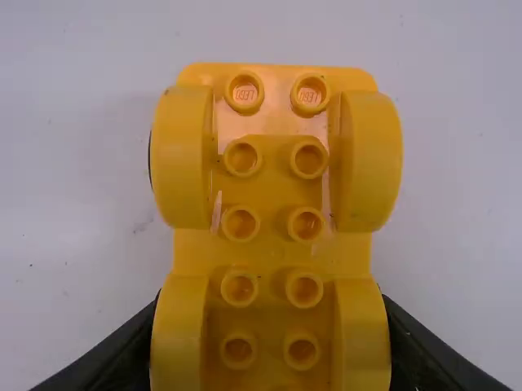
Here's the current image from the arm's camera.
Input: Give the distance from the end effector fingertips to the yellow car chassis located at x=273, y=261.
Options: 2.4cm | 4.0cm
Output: 2.4cm
